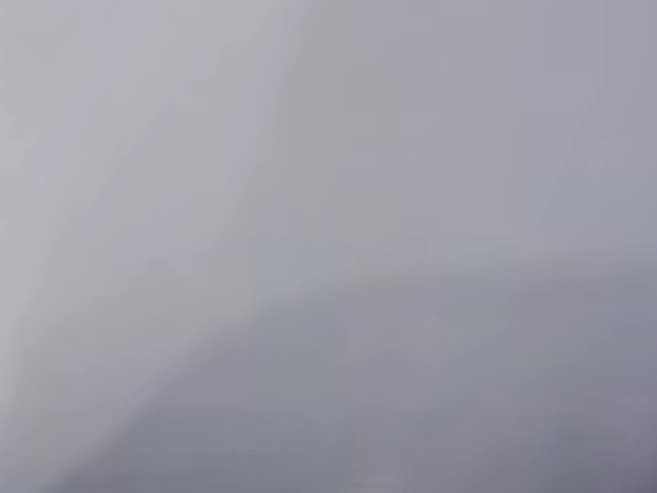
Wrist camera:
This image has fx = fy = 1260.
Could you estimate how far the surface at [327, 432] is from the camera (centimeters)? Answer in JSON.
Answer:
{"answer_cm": 10}
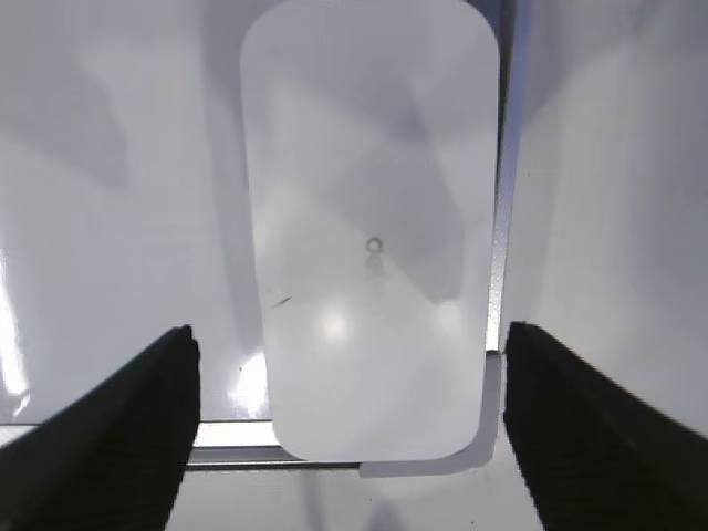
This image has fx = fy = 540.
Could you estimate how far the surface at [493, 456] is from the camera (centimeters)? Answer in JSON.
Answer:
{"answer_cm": 21}
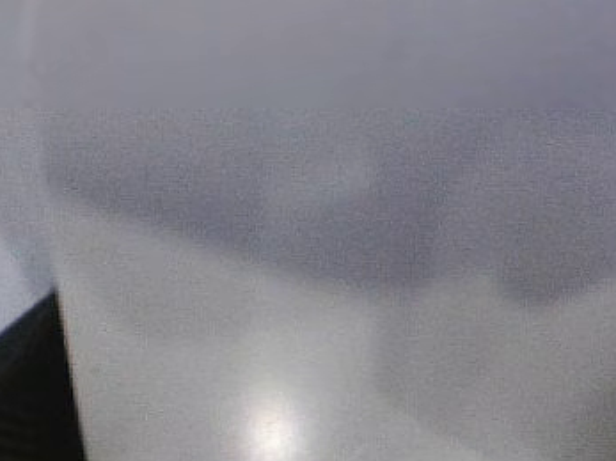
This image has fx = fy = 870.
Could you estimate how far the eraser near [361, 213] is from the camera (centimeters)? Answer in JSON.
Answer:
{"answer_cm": 8}
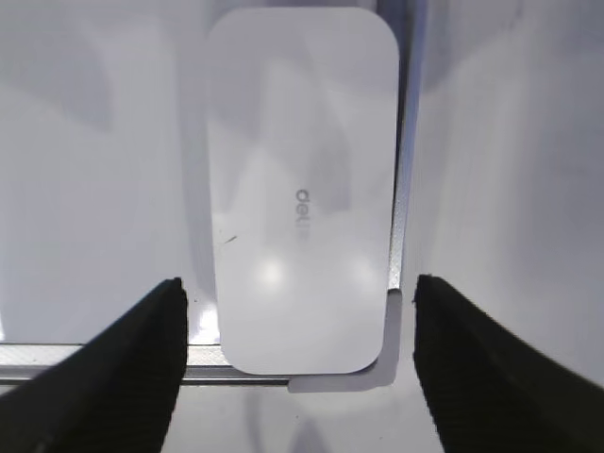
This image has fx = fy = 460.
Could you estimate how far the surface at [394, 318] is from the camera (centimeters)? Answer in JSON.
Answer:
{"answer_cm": 19}
